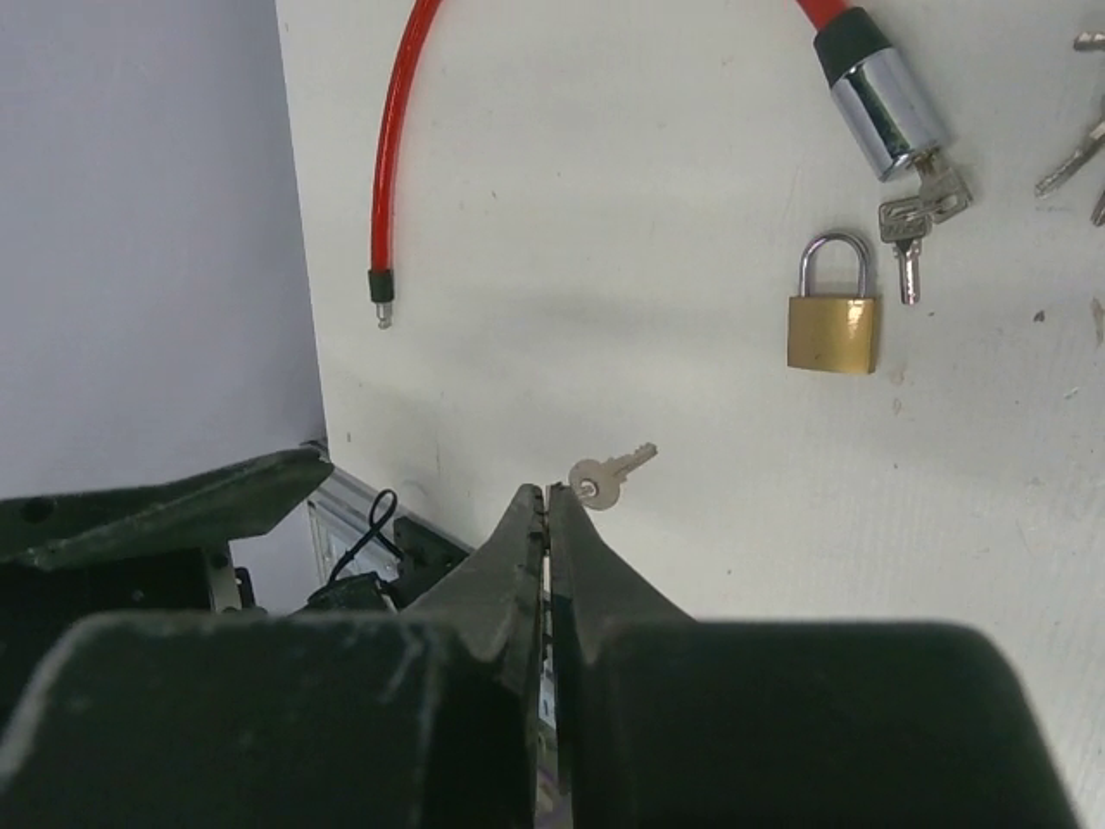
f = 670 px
> Which way should the small brass padlock at (834, 329) be pushed to move it toward the nearest side edge of the photo, right or left?
A) left
B) right
B
> After exchanging the two side halves of this picture, would the right half contain the small brass padlock at (834, 329)?
A) yes
B) no
B
